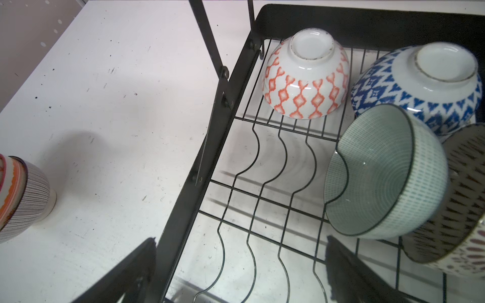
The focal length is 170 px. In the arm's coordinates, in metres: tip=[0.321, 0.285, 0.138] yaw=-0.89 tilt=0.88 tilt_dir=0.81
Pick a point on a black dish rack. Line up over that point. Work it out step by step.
Black dish rack: pixel (371, 32)
Going straight down, the gripper lands at: (256, 237)
Gap right in the picture ≈ 0.166 m
Gap up in the picture ≈ 0.240 m
Picture right, in the arm's axes = (cos(yaw), sin(yaw)) = (cos(-0.89), sin(-0.89)) = (0.629, -0.777)
Picture up, in the arm's axes = (-sin(yaw), cos(yaw)) = (0.777, 0.629)
Move = gap right * picture right + gap up * picture up = 0.166 * (0.629, -0.777) + 0.240 * (0.777, 0.629) = (0.291, 0.022) m
Goal = tip + move = (0.321, 0.285) + (0.291, 0.022) = (0.612, 0.307) m
Distance to move = sqrt(0.291^2 + 0.022^2) = 0.292 m
Lined up to begin with (within 0.02 m)? 0.292 >= 0.02, so no
